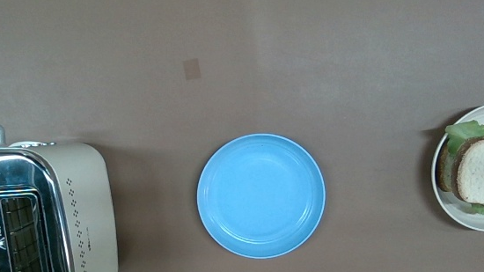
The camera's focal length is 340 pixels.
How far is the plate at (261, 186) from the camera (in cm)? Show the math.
Actual size ≈ 19.9 cm
Opposite edges: (197, 196), (325, 196)
Size in the image = 325 - 197 = 128 px
Depth = focal length * actual size / size in the image = 340 * 19.9 / 128 = 52.9 cm
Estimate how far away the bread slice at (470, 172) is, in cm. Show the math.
Actual size ≈ 9.3 cm
Opposite edges: (470, 139), (470, 202)
Size in the image = 202 - 139 = 63 px
Depth = focal length * actual size / size in the image = 340 * 9.3 / 63 = 50.2 cm
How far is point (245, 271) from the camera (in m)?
0.576
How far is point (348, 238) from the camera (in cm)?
55.9
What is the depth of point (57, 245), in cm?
39.3
